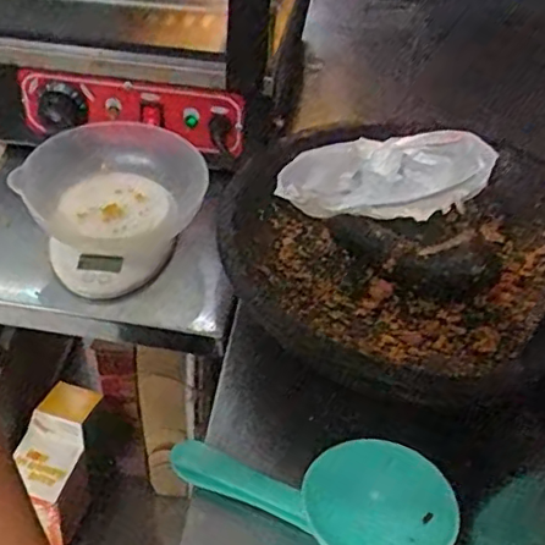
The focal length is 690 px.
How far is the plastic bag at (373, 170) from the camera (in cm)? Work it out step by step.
Endpoints: (274, 191), (493, 169)
True size ~ 20.4 cm
Apparent size = sqrt((493 - 274)**2 + (191 - 169)**2) = 220 px
Depth = focal length * true size / apparent size = 690 * 20.4 / 220 = 64.0 cm
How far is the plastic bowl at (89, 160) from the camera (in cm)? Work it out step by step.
Endpoints: (7, 183), (208, 183)
True size ~ 19.4 cm
Apparent size = 208 - 7 = 201 px
Depth = focal length * true size / apparent size = 690 * 19.4 / 201 = 66.6 cm
